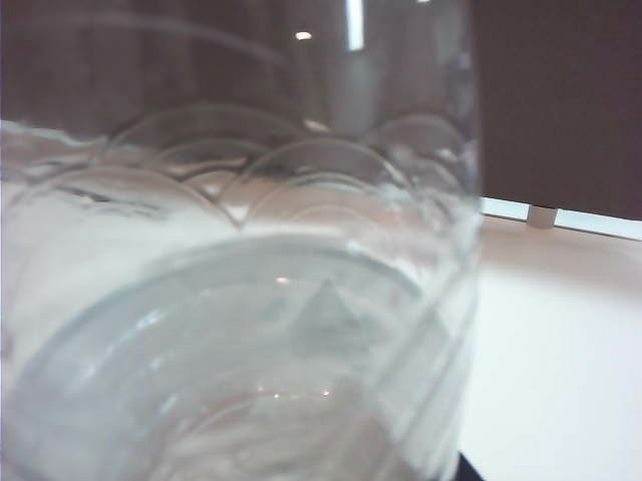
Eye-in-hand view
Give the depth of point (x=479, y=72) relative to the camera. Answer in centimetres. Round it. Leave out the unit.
37
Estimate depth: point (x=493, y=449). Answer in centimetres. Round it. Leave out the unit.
20
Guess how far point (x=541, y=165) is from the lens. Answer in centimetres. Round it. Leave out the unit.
39
